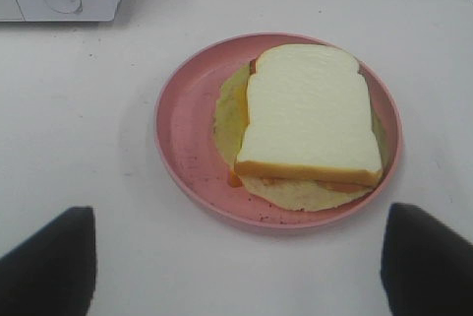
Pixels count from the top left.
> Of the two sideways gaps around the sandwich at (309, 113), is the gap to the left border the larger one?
yes
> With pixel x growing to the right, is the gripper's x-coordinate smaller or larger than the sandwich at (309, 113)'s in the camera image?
smaller
